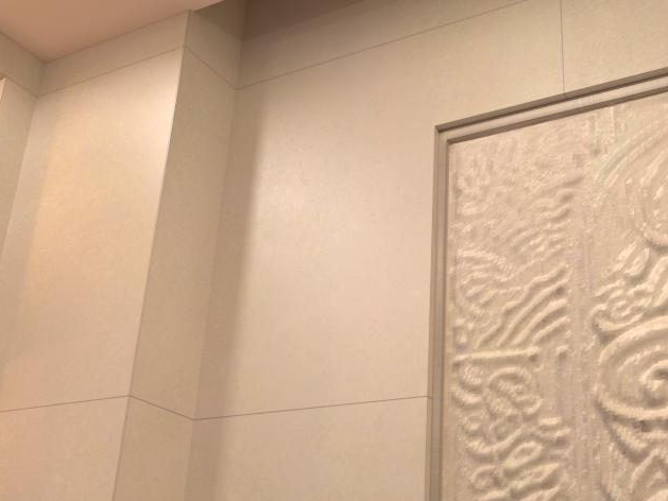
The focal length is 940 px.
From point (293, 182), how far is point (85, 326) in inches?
16.6

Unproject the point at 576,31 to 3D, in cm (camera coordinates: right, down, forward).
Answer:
(37, -33, 143)

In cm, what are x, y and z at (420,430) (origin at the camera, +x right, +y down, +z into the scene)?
(12, 25, 131)

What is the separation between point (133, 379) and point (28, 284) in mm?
347

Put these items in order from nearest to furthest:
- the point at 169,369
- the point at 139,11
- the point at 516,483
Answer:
the point at 516,483 < the point at 169,369 < the point at 139,11

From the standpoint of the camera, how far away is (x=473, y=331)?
4.44ft

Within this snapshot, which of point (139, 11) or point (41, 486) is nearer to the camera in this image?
point (41, 486)

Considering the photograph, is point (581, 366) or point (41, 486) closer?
point (581, 366)

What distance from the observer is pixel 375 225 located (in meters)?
1.49

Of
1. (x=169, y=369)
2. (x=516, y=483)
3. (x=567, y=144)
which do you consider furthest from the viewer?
(x=169, y=369)

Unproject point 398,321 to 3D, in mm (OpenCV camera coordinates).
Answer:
(97, 105, 1400)

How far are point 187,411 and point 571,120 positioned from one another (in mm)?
757

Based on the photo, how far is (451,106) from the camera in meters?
1.51

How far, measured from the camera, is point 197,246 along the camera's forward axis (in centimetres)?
162

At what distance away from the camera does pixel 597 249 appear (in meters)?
1.30

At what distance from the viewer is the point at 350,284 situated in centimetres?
147

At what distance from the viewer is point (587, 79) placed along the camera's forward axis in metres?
1.39

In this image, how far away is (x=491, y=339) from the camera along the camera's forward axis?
1334 millimetres

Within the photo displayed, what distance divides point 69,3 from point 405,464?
1.04 m

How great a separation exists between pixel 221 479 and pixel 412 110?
2.18 feet

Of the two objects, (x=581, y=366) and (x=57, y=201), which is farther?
(x=57, y=201)

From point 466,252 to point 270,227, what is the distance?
37 cm

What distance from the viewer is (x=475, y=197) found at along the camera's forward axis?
1.45 meters
